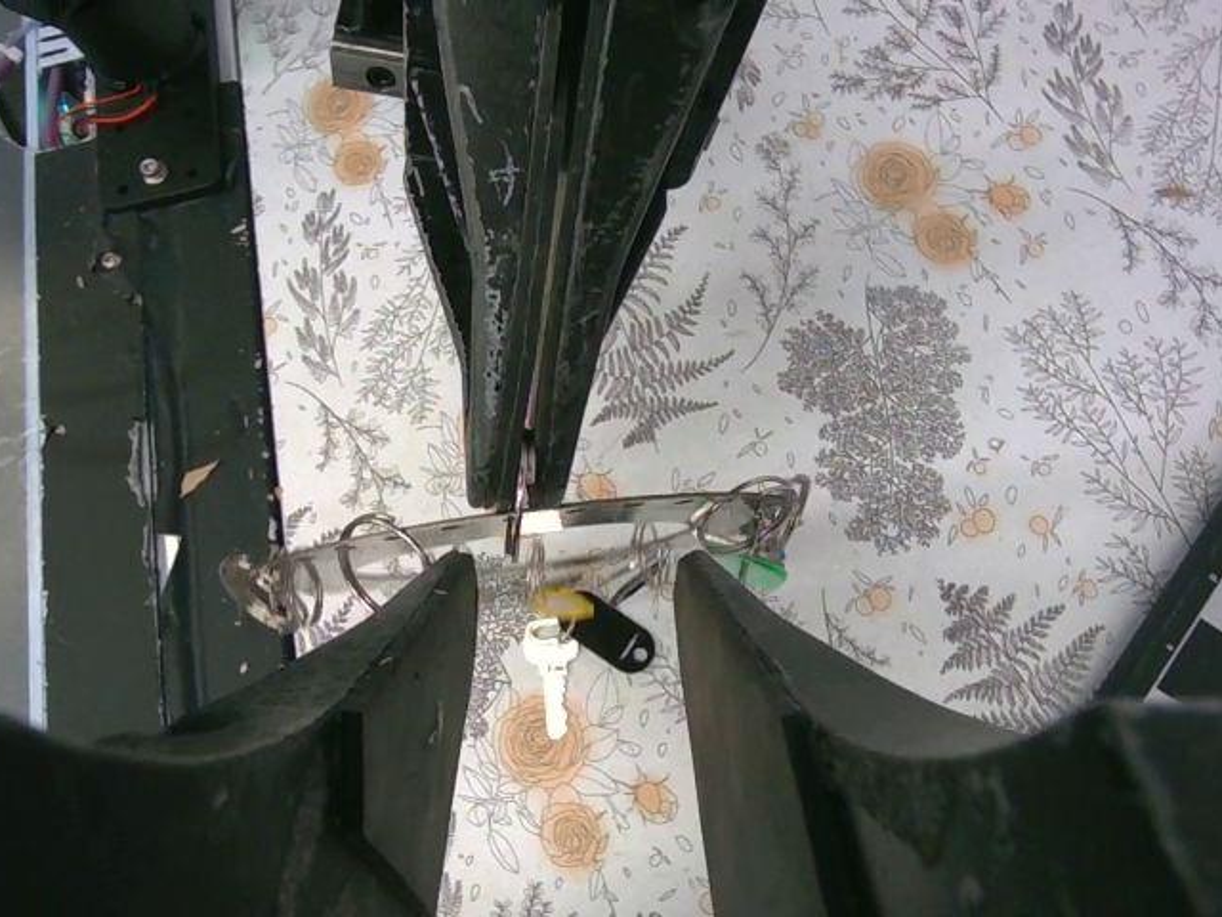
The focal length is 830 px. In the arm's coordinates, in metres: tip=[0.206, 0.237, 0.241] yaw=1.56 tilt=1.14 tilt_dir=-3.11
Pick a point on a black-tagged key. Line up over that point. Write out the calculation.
Black-tagged key: at (613, 635)
Spot straight below the gripper: (630, 643)
Error right in the picture ≈ -0.007 m
Error up in the picture ≈ 0.004 m
Picture right, in the arm's axes = (cos(yaw), sin(yaw)) = (cos(1.56), sin(1.56)) = (0.011, 1.000)
Picture up, in the arm's axes = (-sin(yaw), cos(yaw)) = (-1.000, 0.011)
Move = error right · picture right + error up · picture up = -0.007 · (0.011, 1.000) + 0.004 · (-1.000, 0.011) = (-0.004, -0.007) m
Goal = tip + move = (0.206, 0.237) + (-0.004, -0.007) = (0.202, 0.230) m
Length of the move = √((-0.004)² + (-0.007)²) = 0.008 m
Lined up before the move (within 0.02 m)? 0.008 < 0.02, so yes
